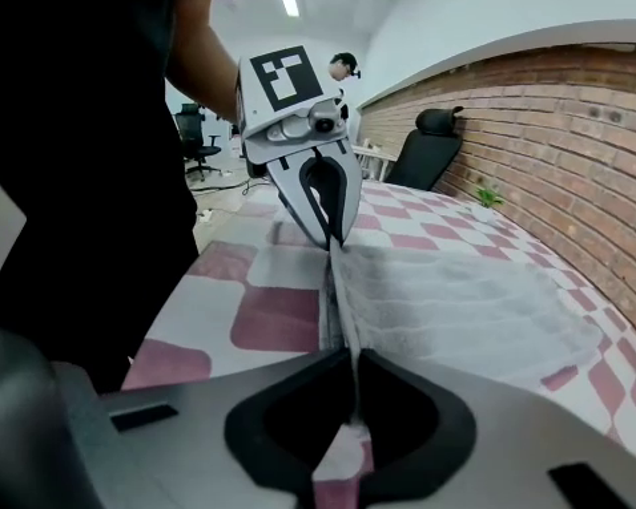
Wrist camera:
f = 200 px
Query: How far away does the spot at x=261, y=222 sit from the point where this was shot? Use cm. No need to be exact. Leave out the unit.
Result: 30
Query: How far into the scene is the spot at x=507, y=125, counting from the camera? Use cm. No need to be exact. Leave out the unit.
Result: 49
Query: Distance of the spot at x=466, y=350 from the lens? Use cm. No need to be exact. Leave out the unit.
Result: 13
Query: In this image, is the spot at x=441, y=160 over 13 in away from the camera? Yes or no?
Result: yes
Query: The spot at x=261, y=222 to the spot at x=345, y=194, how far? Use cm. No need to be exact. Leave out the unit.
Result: 15
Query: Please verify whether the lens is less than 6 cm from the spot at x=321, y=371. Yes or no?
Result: no
